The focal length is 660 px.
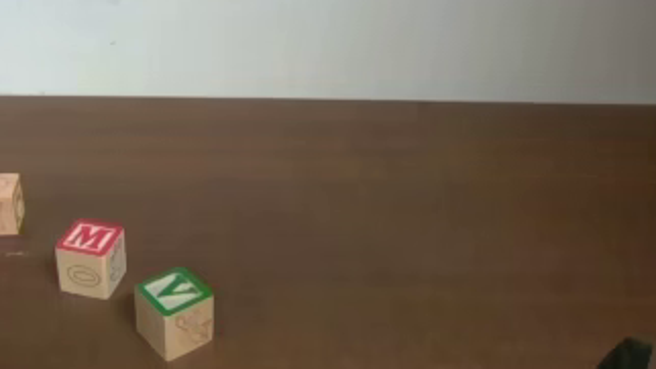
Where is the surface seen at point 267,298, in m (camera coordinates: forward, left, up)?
(0.376, 0.035, -0.065)

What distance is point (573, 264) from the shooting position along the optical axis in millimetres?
442

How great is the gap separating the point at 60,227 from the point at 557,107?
468 millimetres

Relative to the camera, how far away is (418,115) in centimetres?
61.7

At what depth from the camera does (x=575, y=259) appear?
17.58 inches

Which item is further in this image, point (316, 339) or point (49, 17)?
point (49, 17)

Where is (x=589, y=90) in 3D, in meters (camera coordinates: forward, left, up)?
(0.667, -0.237, 0.087)

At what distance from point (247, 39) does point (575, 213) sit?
0.298 m

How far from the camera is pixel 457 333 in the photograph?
372mm

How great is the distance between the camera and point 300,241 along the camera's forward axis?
42.8 centimetres

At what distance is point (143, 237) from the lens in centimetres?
41.3

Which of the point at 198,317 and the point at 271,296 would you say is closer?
the point at 198,317

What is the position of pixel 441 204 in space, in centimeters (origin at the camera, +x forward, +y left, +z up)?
(48.5, -7.6, -1.4)

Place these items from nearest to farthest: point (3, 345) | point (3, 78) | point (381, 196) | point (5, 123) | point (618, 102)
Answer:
point (3, 345), point (381, 196), point (5, 123), point (3, 78), point (618, 102)

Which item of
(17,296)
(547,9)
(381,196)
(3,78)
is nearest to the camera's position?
(17,296)

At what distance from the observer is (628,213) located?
504 mm

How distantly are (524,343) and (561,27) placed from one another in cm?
35.5

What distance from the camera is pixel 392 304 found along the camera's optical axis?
1.264 ft

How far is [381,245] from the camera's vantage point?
0.434 m

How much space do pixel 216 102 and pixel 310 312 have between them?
0.289m

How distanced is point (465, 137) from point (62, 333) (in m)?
0.378

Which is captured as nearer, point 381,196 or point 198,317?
point 198,317

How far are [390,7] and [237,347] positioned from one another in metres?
0.365
